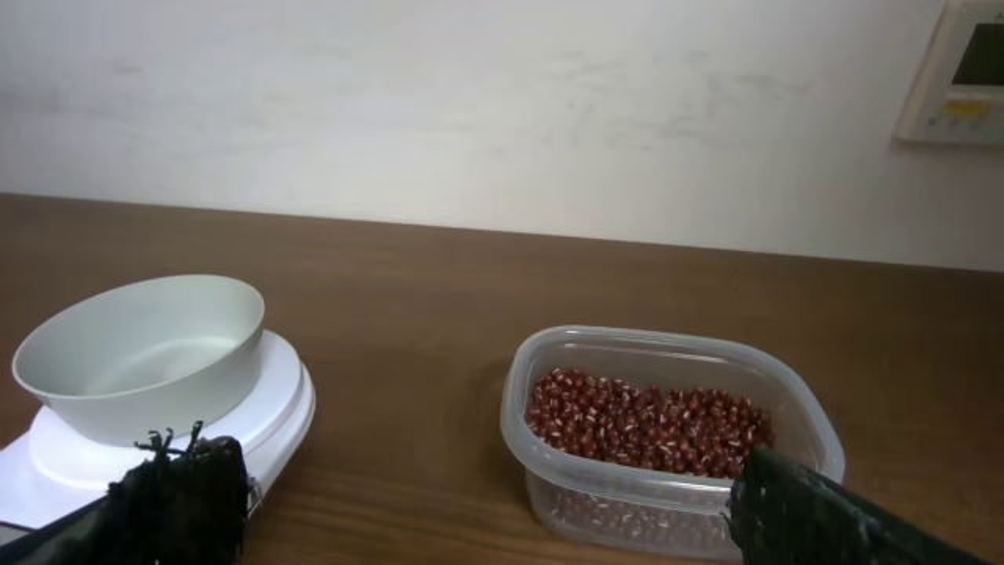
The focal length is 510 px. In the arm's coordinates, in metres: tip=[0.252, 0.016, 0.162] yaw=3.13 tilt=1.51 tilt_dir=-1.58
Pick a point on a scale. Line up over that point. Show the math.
Scale: pixel (60, 468)
Going straight down, the gripper lands: below the image
Offset right in the image ≈ -0.225 m
Offset up in the image ≈ 0.116 m
Image right, in the arm's axes = (cos(yaw), sin(yaw)) = (cos(3.13), sin(3.13)) = (-1.000, 0.012)
Image up, in the arm's axes = (-sin(yaw), cos(yaw)) = (-0.012, -1.000)
Move = offset right × image right + offset up × image up = -0.225 × (-1.000, 0.012) + 0.116 × (-0.012, -1.000) = (0.224, -0.119) m
New position = tip + move = (0.252, 0.016) + (0.224, -0.119) = (0.476, -0.103) m
Length of the move = √(0.224² + (-0.119)²) = 0.254 m
Lined up to begin with (within 0.02 m)? 0.254 ≥ 0.02, so no
